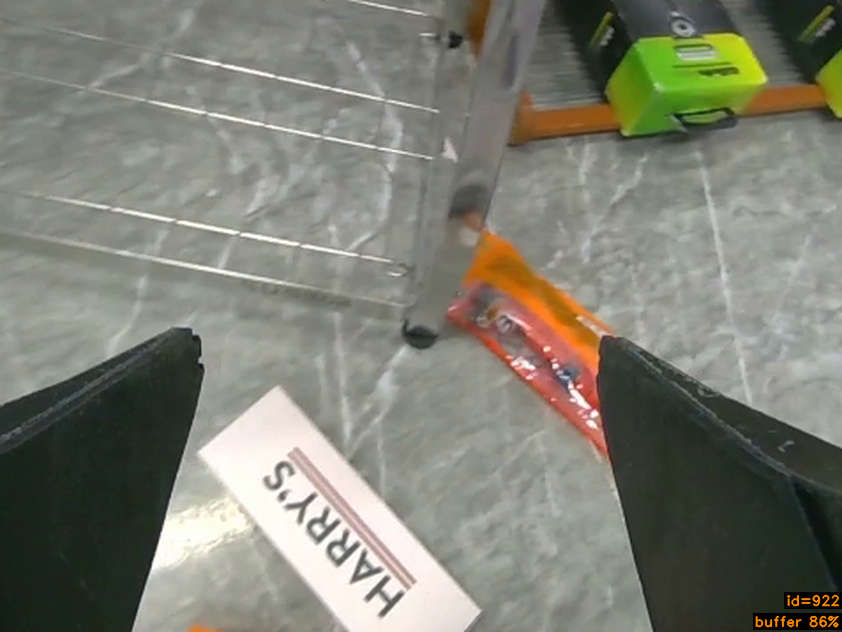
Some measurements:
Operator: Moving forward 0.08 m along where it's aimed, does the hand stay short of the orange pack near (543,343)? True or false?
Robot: True
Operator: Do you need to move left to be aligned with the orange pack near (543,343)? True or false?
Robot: False
